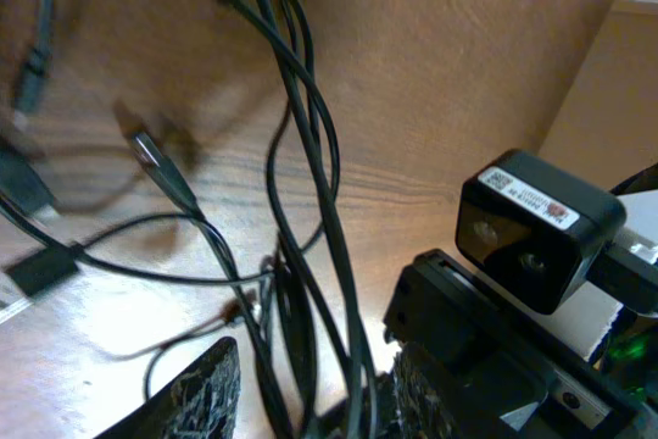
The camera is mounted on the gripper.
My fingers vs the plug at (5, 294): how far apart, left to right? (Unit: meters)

left by 0.126 m

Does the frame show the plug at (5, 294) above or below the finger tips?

above

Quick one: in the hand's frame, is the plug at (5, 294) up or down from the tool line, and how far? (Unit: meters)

down by 0.022 m

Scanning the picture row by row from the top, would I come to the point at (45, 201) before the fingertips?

yes

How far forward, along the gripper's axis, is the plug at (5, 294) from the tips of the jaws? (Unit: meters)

~0.054 m

